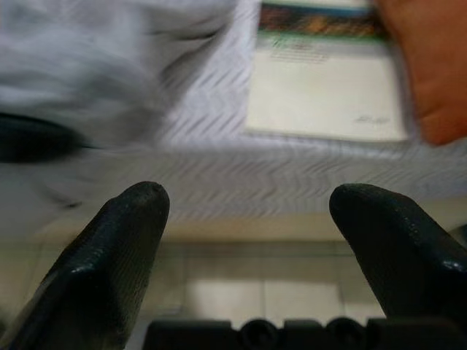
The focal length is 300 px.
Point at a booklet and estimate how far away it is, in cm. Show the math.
Position in the image: (326, 82)
Edges: (254, 63), (398, 75)
Span in the image = √((398 − 254)² + (75 − 63)²) = 144 px
Physical span ≈ 20.0 cm
Distance = focal length × physical span ÷ span in the image = 300 × 20.0 ÷ 144 = 41.7 cm
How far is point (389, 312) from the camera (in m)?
0.074
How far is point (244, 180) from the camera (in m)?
0.437
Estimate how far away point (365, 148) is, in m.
0.379
